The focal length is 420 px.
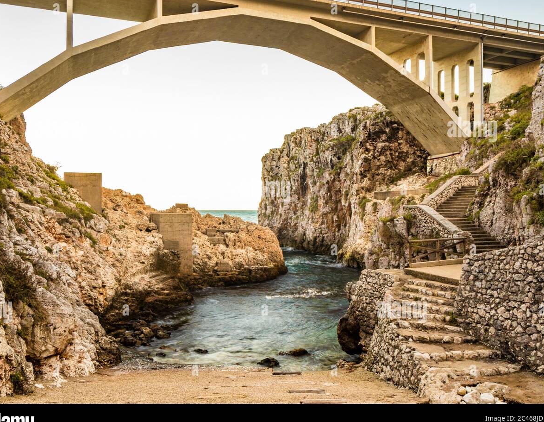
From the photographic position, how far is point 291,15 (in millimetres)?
24402

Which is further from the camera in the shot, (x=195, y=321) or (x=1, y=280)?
(x=195, y=321)

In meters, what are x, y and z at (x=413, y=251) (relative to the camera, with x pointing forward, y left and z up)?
(17.50, -5.92, -1.69)

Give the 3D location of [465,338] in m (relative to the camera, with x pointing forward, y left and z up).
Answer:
(8.11, -3.73, -2.47)

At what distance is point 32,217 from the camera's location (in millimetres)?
11950

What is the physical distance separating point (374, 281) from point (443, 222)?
579cm

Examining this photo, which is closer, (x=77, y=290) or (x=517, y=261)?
(x=517, y=261)

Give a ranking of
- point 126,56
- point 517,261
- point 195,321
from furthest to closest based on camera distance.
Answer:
point 126,56 → point 195,321 → point 517,261

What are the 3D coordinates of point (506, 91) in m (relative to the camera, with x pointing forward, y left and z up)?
(33.93, -18.94, 9.64)

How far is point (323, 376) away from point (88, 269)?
929 centimetres

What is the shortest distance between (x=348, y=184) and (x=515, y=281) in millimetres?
36955

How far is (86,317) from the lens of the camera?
1067 cm

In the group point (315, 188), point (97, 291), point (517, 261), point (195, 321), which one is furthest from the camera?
point (315, 188)

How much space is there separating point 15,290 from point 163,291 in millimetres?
12857

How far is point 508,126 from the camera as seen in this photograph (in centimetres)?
2343

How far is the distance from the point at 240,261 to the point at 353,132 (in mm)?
23701

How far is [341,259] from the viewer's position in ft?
126

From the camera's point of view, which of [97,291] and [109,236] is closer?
[97,291]

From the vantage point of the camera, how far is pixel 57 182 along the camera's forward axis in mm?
17744

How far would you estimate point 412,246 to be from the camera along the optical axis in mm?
13999

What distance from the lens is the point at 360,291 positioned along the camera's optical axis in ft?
40.7

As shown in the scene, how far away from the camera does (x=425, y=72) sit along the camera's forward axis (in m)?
28.3
